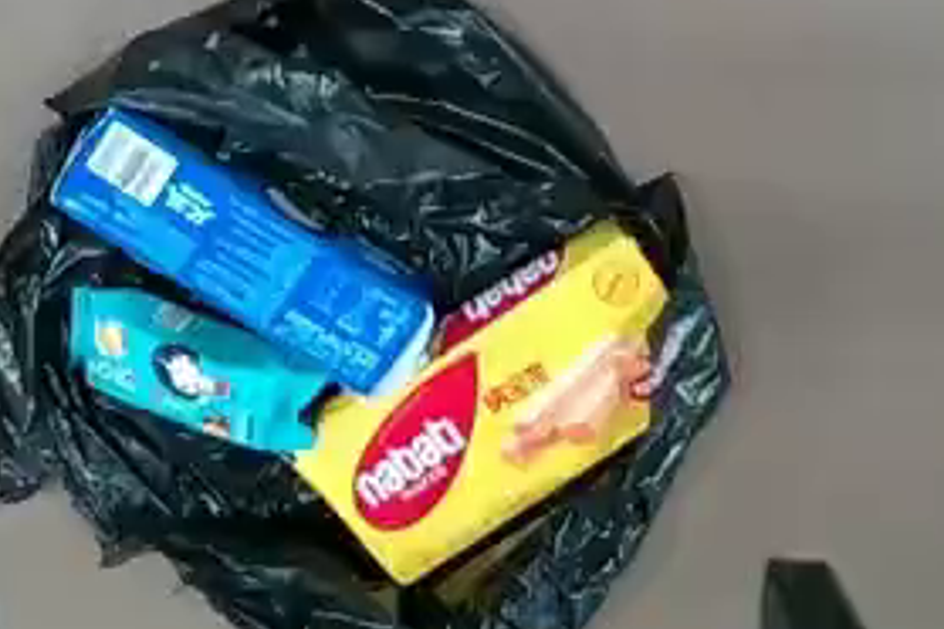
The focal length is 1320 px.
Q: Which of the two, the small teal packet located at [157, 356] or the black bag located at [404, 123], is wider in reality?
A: The black bag.
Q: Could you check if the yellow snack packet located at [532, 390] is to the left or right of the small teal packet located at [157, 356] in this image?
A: Right.
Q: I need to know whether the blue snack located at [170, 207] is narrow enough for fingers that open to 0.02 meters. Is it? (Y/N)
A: N.
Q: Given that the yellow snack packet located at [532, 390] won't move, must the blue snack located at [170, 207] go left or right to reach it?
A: Right.
